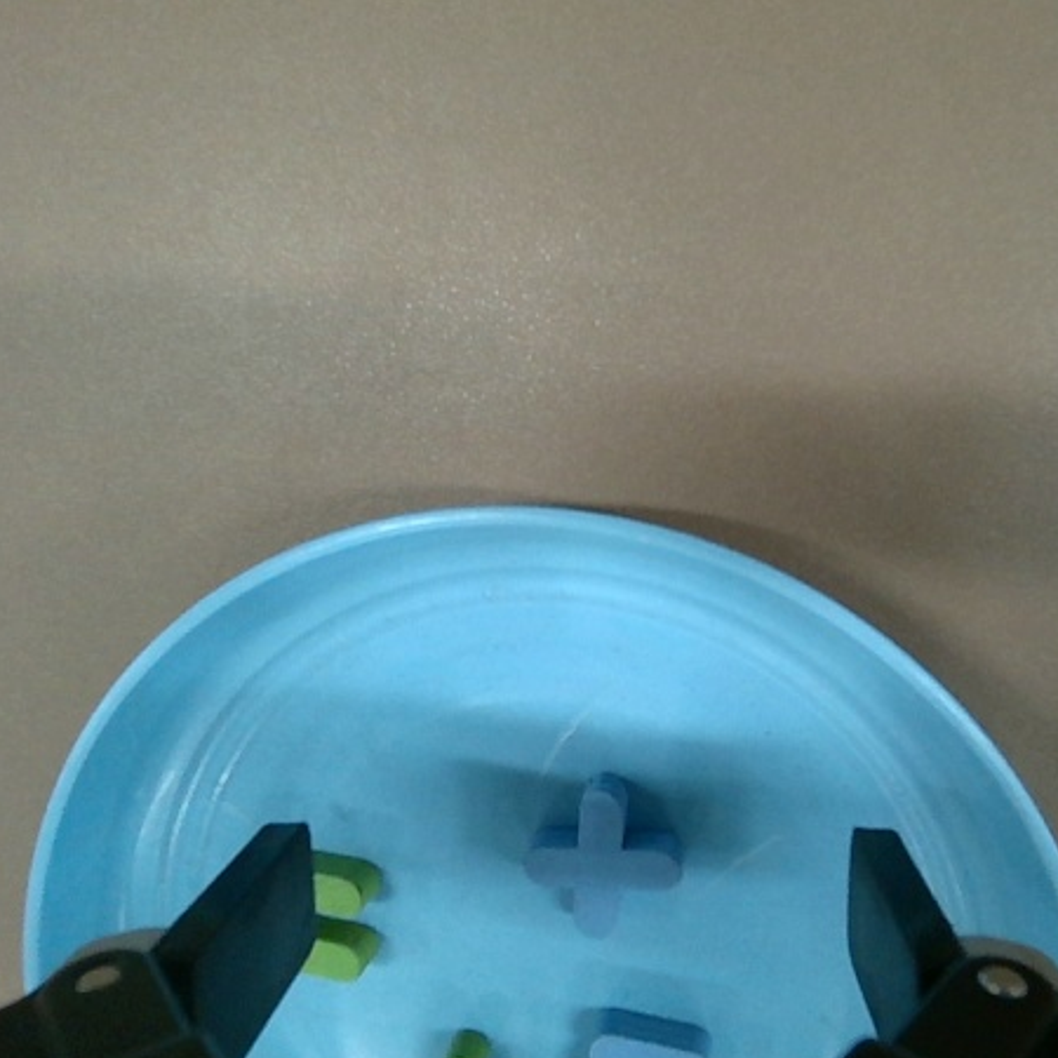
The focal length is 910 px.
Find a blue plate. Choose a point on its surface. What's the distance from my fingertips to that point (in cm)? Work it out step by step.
Where the fingertips would meet: pixel (580, 879), depth ≈ 16.4 cm
Blue plate: pixel (412, 687), depth ≈ 18.0 cm
Ahead = object depth - fingertip depth = 18.0 - 16.4 = 1.6 cm
Right of the fingertips ≈ -3.4 cm
Down from the fingertips ≈ -3.2 cm
Distance = sqrt(ahead^2 + right^2 + down^2) = sqrt(1.6^2 + (-3.4)^2 + (-3.2)^2) = 4.9 cm
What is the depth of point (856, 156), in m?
0.160
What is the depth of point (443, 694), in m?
0.180
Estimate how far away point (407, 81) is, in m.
0.167
